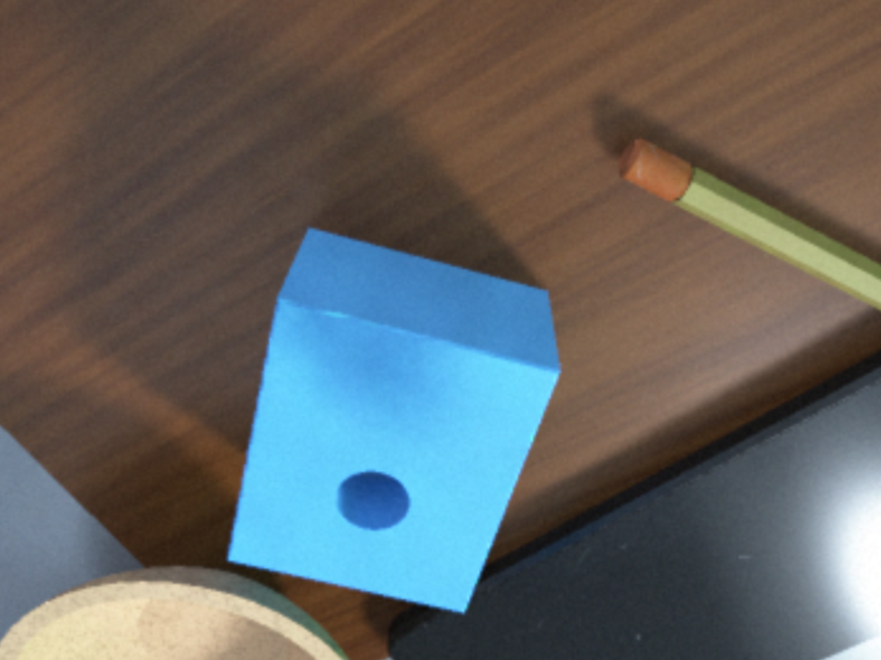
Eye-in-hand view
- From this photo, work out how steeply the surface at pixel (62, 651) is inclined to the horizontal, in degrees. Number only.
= 51
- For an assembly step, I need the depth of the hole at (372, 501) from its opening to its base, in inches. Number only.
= 0.6
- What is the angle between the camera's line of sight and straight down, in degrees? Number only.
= 28
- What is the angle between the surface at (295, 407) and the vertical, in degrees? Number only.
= 90
